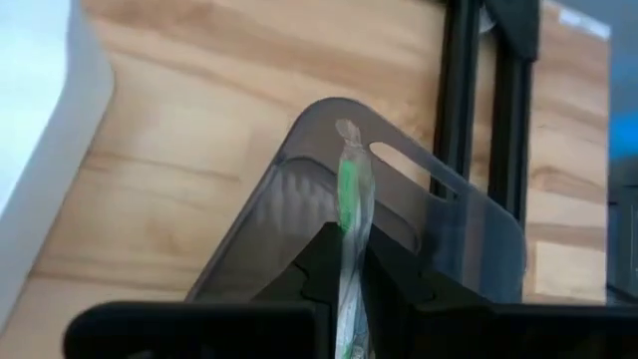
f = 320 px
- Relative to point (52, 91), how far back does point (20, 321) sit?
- approximately 3.6 centimeters
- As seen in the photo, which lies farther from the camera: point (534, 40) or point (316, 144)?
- point (534, 40)
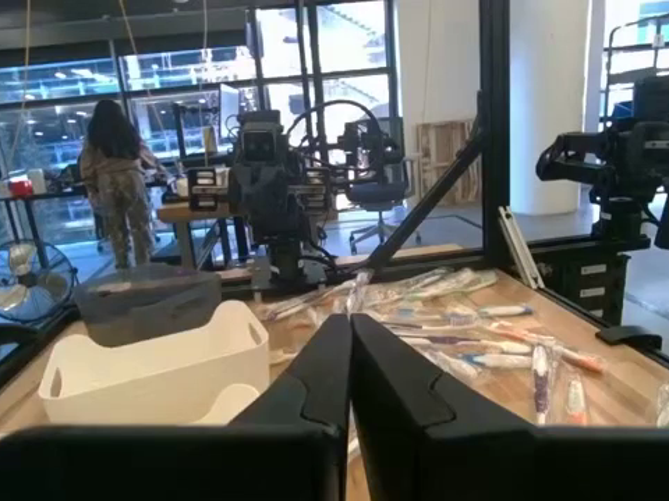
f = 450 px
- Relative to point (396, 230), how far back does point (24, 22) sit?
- approximately 303.8 centimeters
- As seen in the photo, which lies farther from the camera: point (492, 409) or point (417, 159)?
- point (417, 159)
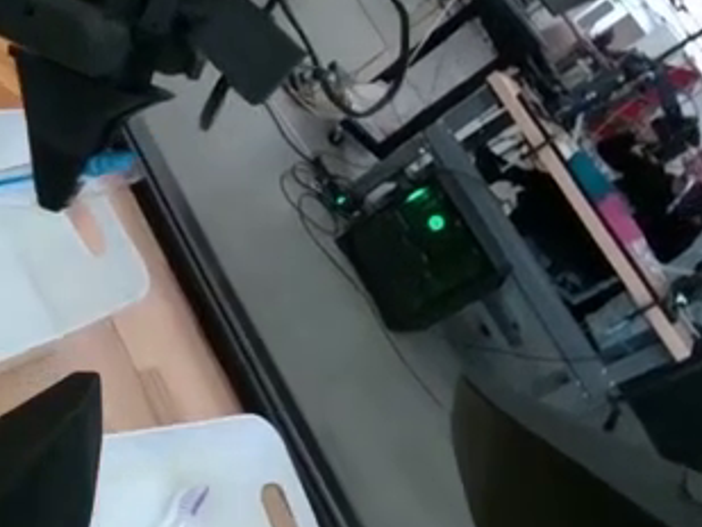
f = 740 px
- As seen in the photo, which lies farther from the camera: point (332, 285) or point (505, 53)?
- point (505, 53)
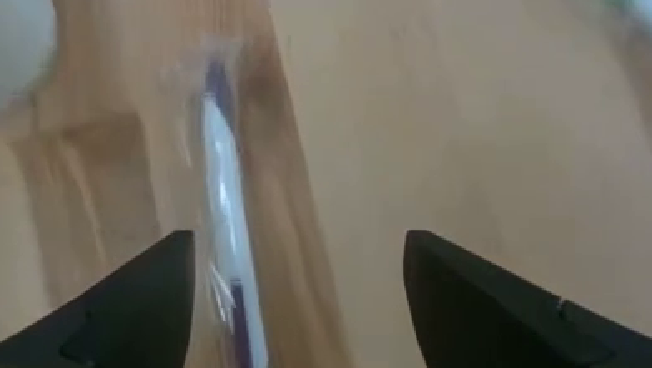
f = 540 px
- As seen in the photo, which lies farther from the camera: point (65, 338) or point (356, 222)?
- point (356, 222)
